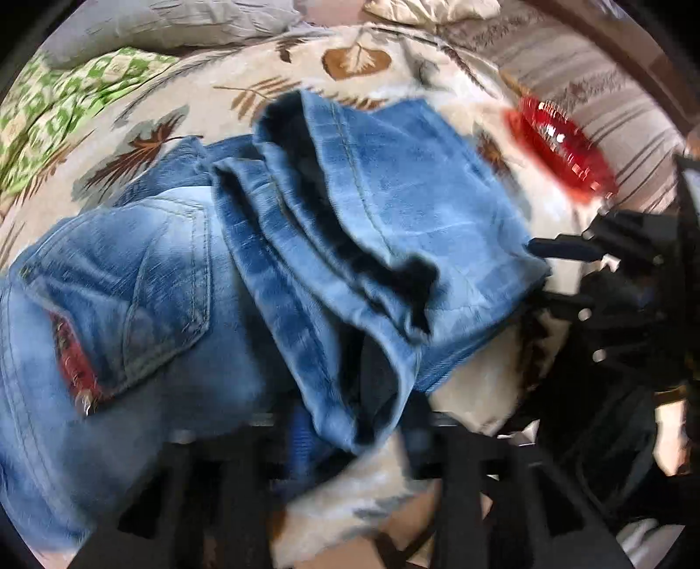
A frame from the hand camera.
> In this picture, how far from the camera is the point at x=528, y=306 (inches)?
6.5
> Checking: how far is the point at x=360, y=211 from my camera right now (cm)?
10.3
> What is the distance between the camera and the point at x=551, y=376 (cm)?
17.4
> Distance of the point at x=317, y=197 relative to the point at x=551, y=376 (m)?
0.225
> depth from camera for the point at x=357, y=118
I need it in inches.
4.3
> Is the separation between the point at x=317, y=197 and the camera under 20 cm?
Yep.
